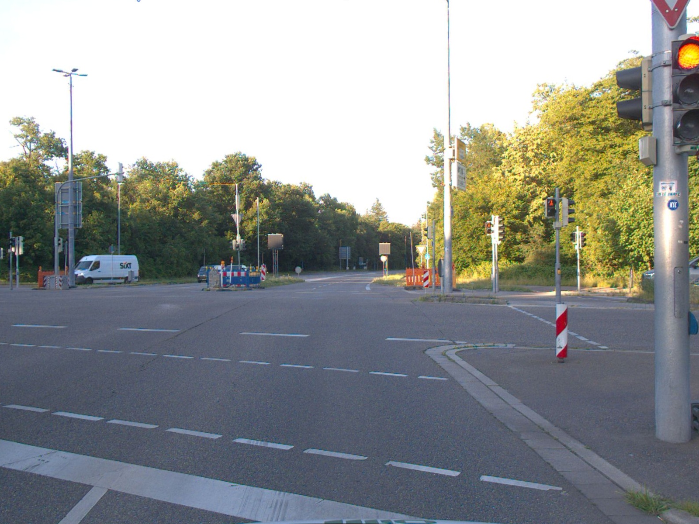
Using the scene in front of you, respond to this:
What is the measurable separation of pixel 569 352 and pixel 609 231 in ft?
117

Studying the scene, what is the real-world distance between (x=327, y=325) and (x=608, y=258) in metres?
36.0

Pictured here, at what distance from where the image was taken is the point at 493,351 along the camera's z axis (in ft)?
37.8

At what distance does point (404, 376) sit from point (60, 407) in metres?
4.07

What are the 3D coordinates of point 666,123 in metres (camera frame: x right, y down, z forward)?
(2.67, -1.11, 5.95)

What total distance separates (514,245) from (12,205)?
4551 centimetres

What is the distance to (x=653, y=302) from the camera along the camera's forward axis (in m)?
20.6

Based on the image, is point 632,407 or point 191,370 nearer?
point 632,407

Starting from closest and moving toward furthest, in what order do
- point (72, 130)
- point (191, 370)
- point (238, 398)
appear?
point (238, 398), point (191, 370), point (72, 130)

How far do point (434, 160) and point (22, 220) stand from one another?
43139 millimetres

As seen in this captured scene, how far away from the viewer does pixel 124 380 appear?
345 inches

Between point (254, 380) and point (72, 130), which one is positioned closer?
point (254, 380)

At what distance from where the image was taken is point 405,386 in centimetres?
843

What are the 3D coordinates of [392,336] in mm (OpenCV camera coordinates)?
(839, 1364, 13587)

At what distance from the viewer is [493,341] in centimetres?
1282

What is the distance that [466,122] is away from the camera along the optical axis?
78.2 meters

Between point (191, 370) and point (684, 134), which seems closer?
point (684, 134)

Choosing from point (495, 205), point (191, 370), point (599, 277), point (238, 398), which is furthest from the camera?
point (495, 205)

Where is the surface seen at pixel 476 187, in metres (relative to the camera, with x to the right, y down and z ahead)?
(11.82, -6.63, 65.51)

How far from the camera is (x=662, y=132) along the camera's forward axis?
5.95 m

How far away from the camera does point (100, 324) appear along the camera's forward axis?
16.6 meters

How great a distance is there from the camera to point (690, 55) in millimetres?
5647

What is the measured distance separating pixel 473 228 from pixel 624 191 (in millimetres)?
18006
